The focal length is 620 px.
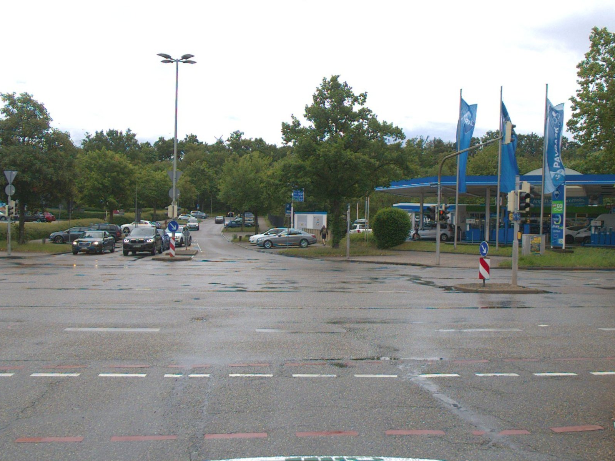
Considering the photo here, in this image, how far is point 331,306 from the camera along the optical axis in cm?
1354

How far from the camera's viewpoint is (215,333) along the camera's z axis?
387 inches

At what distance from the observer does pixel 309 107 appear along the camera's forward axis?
41.4 meters

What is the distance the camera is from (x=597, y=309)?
13731mm

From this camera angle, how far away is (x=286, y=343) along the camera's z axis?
8.89m

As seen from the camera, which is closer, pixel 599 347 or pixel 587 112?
pixel 599 347

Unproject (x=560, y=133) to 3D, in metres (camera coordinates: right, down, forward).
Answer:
(15.99, -5.89, 39.39)

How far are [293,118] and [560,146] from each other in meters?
17.1

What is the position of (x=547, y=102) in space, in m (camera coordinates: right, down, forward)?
(14.96, -7.58, 38.79)

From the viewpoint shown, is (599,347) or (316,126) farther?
(316,126)

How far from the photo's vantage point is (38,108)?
40.4 meters

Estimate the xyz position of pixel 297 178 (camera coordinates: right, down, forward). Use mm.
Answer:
(-640, -3104, 39133)

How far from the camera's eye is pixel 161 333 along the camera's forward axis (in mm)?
9541

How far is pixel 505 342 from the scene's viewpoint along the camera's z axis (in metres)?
9.30

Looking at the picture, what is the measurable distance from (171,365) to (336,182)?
3312 cm

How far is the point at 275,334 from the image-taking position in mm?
9582

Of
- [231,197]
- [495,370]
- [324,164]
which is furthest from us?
[231,197]

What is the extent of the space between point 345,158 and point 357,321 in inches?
1048

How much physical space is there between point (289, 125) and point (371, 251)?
9.51 meters

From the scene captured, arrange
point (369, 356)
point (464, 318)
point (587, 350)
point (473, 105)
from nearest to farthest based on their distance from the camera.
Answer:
point (369, 356)
point (587, 350)
point (464, 318)
point (473, 105)

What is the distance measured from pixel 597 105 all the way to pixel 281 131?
754 inches

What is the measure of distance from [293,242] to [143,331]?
42219mm
